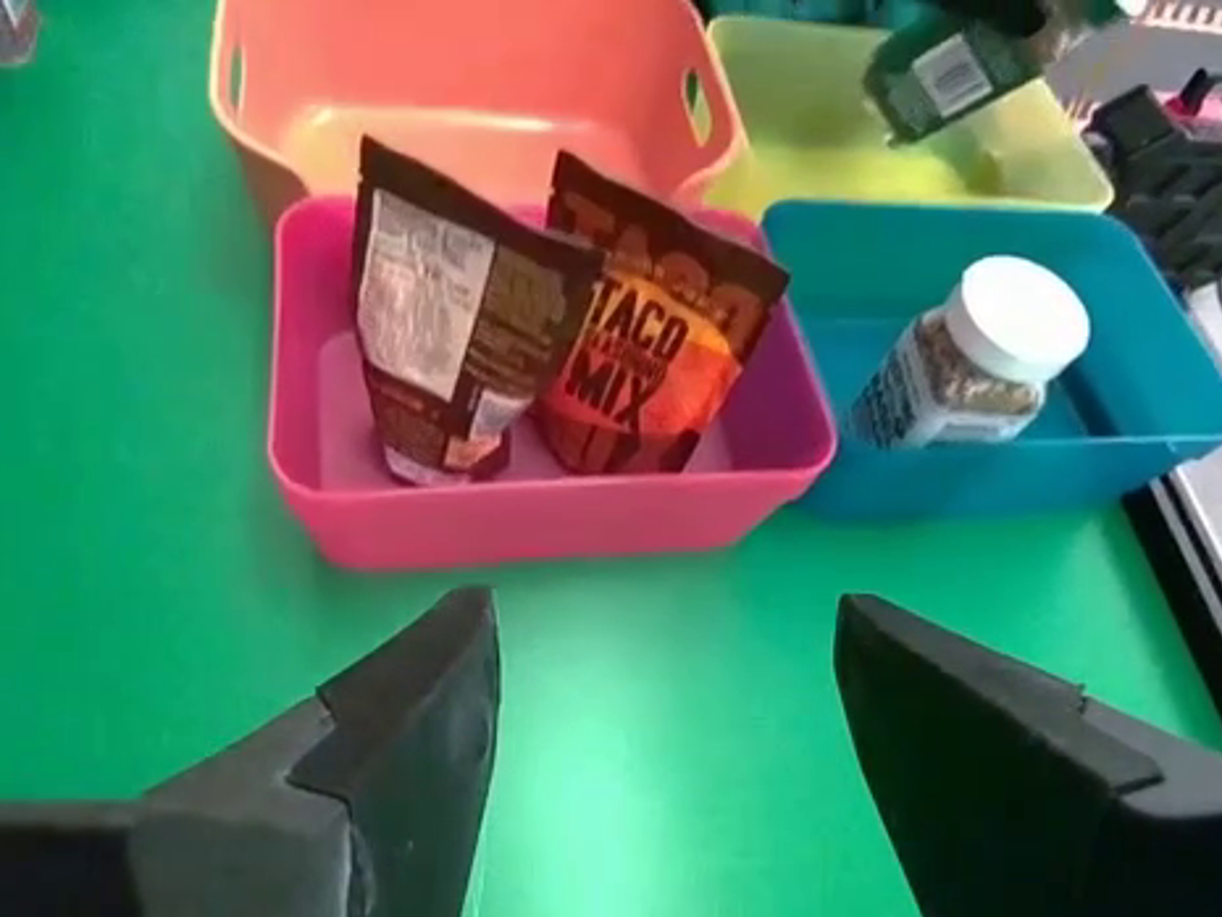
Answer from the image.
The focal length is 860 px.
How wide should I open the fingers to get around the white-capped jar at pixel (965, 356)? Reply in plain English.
Best guess: 0.072 m.
